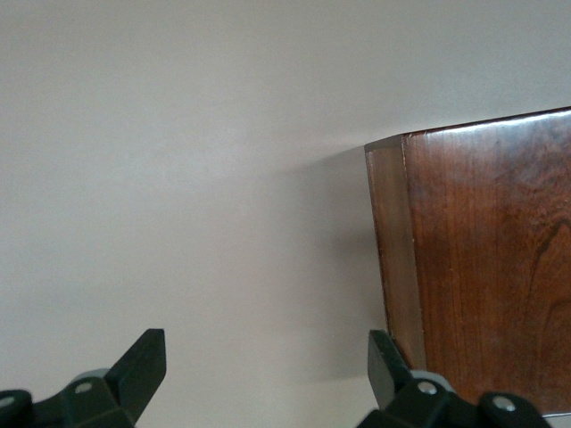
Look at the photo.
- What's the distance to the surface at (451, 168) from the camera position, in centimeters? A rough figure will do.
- Roughly 36 centimeters.
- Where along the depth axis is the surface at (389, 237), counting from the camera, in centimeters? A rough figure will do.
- Roughly 49 centimeters.
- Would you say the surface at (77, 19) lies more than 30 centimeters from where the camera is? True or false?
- True.
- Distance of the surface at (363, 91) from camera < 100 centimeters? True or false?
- True.
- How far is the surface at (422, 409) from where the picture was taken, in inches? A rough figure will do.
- Roughly 4 inches.
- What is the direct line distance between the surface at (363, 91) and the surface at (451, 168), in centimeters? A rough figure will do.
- Roughly 25 centimeters.
